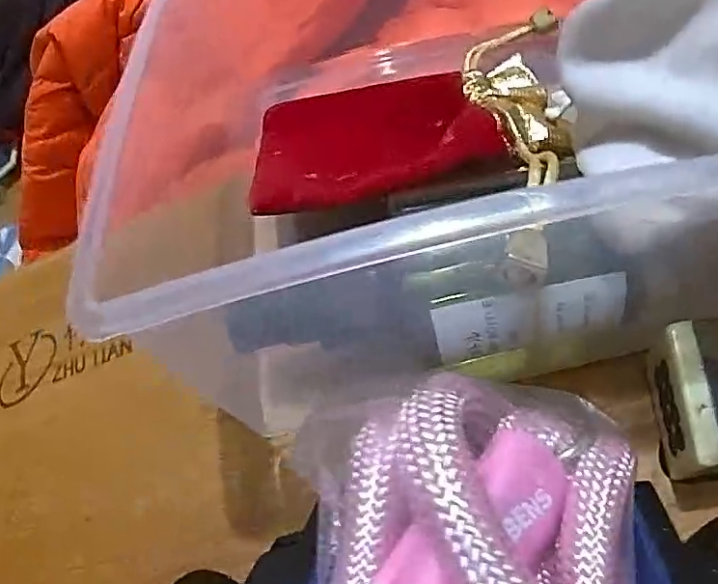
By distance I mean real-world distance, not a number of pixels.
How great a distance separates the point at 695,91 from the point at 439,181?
65 mm

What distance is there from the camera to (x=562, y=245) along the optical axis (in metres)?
0.099

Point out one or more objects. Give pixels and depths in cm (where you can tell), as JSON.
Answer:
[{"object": "small green-edged tile", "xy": [704, 409], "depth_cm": 10.7}, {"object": "red pouch", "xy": [367, 149], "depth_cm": 15.8}, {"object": "wooden table", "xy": [106, 458], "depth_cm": 16.1}, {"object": "clear plastic bin", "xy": [338, 264]}]

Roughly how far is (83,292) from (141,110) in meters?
0.049

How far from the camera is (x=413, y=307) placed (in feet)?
0.351

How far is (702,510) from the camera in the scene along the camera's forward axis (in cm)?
11.8

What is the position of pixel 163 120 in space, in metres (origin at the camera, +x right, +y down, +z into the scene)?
(-0.048, -0.041, 0.133)

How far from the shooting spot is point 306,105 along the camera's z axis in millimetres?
189

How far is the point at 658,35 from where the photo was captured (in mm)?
99

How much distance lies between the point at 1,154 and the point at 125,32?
2.126ft

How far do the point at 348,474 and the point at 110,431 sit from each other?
0.341 feet

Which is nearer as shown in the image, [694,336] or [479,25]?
[694,336]

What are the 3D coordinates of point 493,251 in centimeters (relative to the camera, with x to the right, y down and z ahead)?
(2.2, -0.7, 9.8)

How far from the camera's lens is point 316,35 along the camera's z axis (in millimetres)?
218

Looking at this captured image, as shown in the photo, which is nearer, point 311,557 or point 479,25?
point 311,557

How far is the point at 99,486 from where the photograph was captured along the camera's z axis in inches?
6.19

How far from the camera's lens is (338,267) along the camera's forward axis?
0.085 metres

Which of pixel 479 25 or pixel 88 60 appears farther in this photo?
pixel 88 60
